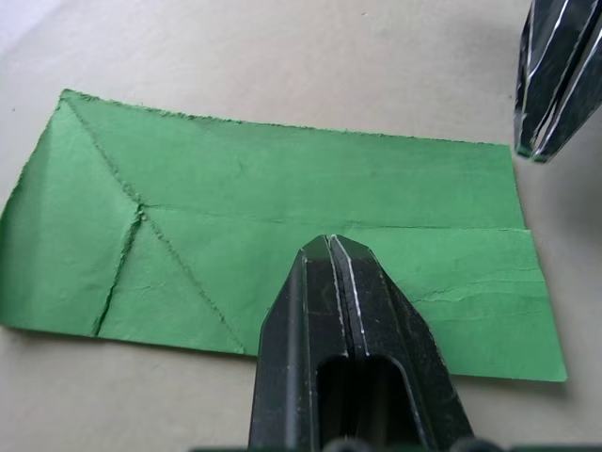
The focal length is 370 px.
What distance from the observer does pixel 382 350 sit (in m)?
0.06

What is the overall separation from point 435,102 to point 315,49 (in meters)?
0.06

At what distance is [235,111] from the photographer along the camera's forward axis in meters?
0.14

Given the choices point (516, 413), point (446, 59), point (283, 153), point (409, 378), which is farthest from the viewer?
point (446, 59)

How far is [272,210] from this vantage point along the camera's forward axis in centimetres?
11.4

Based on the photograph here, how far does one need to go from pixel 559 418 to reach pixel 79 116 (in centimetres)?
17.1

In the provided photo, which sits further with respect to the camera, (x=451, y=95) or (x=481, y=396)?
(x=451, y=95)

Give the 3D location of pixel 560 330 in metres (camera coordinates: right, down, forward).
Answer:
(0.070, 0.029, 0.099)

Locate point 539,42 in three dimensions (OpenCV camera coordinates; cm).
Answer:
(6.5, -5.0, 9.9)

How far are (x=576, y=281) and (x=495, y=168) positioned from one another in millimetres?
43

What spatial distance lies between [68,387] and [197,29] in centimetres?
14.6

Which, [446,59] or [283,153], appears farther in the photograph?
[446,59]

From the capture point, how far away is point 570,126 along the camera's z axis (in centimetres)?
9.6

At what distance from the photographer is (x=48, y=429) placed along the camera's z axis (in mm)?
86

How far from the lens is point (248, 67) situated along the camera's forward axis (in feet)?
0.49

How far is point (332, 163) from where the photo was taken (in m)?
0.12

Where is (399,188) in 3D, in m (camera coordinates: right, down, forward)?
(0.032, -0.012, 0.122)

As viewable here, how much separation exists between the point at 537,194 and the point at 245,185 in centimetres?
9.7

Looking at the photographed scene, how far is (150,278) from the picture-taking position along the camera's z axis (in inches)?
3.79

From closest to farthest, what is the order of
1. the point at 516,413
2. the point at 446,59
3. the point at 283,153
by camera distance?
the point at 516,413 < the point at 283,153 < the point at 446,59

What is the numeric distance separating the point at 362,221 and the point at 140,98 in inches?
3.71

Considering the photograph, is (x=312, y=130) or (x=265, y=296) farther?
(x=312, y=130)

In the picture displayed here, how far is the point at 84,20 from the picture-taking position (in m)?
0.16
